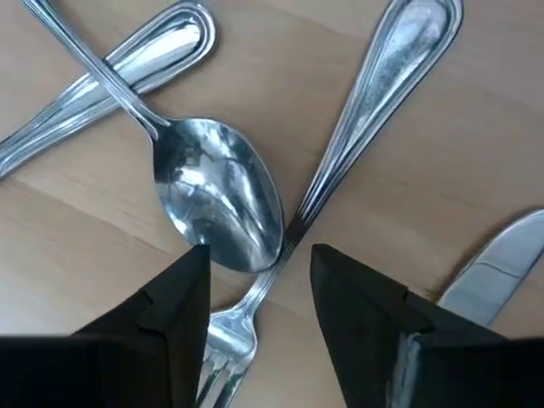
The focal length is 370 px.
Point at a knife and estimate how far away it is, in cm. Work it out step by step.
Position in the image: (484, 285)
Endpoints: (485, 247), (525, 277)
Span in pixels = √((525 − 485)² + (277 − 247)²) = 50 px
Physical span ≈ 1.6 cm
Depth = focal length × physical span ÷ span in pixels = 370 × 1.6 ÷ 50 = 11.8 cm
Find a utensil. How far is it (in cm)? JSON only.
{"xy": [418, 26], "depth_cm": 10.8}
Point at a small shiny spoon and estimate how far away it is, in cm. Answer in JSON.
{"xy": [214, 185], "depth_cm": 11.9}
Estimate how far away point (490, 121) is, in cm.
10.9
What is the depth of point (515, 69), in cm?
10.5
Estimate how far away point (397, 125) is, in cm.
11.5
